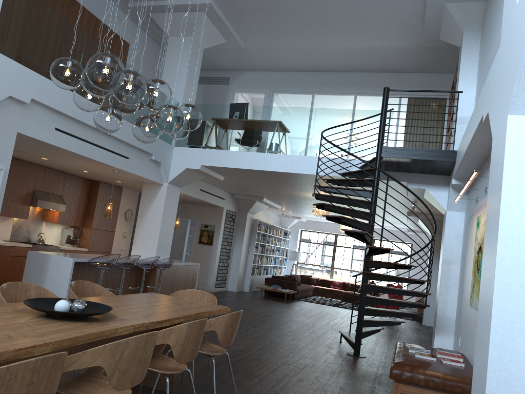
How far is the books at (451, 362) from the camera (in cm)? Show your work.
Edges: (440, 359), (464, 364)
True span ≈ 26.9 cm
Span in the image = √((464 - 440)² + (364 - 359)²) = 25 px
Focal length ≈ 450 px
Distance from the camera = focal length · true span / span in the image = 450 · 26.9 / 25 = 484.2 cm
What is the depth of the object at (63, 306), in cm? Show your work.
Edges: (54, 305), (70, 305)
True span ≈ 11.0 cm
Span in the image = 70 - 54 = 16 px
Distance from the camera = focal length · true span / span in the image = 450 · 11.0 / 16 = 309.4 cm
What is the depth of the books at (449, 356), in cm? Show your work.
Edges: (436, 353), (463, 358)
True span ≈ 32.3 cm
Span in the image = √((463 - 436)² + (358 - 353)²) = 27 px
Distance from the camera = focal length · true span / span in the image = 450 · 32.3 / 27 = 538.3 cm
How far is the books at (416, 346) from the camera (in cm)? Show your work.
Edges: (405, 345), (424, 348)
True span ≈ 24.7 cm
Span in the image = √((424 - 405)² + (348 - 345)²) = 19 px
Distance from the camera = focal length · true span / span in the image = 450 · 24.7 / 19 = 585.0 cm
